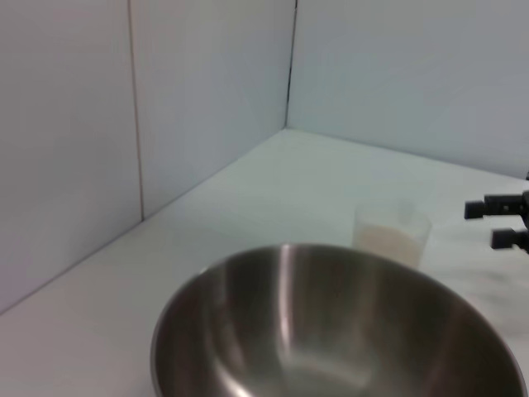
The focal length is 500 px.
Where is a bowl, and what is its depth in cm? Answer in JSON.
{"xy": [331, 331], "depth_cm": 41.3}
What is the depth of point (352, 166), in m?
0.760
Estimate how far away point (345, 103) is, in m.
0.828
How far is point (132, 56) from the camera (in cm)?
48.9
